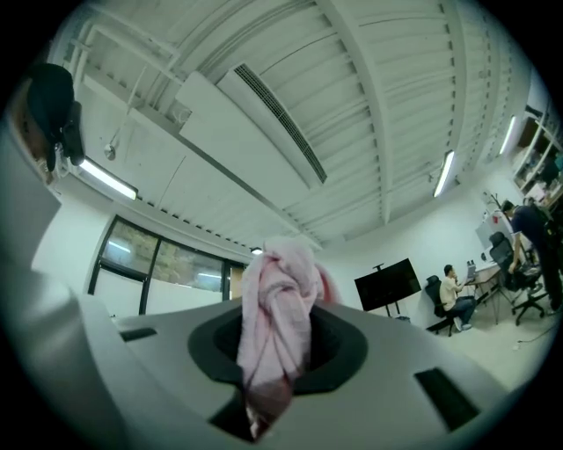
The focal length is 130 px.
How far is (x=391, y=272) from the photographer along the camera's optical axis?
213.3 cm

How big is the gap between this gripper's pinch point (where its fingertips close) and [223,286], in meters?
3.446

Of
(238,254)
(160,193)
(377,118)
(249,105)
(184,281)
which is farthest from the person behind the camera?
(238,254)

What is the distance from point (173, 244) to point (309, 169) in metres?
2.956

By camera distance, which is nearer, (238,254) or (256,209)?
(256,209)

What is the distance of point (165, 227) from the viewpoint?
205.1 cm

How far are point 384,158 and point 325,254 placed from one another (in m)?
2.800

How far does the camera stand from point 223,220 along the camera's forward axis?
7.834ft

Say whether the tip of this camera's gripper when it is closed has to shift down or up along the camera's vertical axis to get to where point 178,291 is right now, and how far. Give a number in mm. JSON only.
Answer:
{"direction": "down", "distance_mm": 1288}

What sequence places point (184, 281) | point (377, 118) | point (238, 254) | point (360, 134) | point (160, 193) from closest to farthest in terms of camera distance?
1. point (377, 118)
2. point (360, 134)
3. point (160, 193)
4. point (184, 281)
5. point (238, 254)

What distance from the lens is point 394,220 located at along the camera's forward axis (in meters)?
2.777

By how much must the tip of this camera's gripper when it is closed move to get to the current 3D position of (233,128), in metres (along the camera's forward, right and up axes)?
(0.791, -0.375, 0.818)

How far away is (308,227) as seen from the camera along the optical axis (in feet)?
9.474

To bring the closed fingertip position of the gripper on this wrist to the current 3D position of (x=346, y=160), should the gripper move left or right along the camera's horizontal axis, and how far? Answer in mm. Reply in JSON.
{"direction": "right", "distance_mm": 884}

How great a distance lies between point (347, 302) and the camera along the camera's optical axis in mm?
2733

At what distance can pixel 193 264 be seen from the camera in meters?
2.593

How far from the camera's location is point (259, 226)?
105.87 inches

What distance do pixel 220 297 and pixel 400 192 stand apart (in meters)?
4.634

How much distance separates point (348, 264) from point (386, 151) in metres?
2.704

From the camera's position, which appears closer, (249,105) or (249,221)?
(249,105)

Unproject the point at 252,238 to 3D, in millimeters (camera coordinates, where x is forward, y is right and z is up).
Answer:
(3104, -696, -344)

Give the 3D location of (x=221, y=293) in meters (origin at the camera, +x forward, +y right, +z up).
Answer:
(2.814, -1.434, -1.649)

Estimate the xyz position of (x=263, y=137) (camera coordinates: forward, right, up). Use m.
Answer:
(1.008, -0.152, 0.736)

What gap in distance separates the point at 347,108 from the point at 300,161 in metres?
0.800

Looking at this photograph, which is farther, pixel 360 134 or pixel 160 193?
pixel 160 193

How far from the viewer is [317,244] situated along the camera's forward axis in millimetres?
3258

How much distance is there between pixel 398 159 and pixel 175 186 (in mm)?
3407
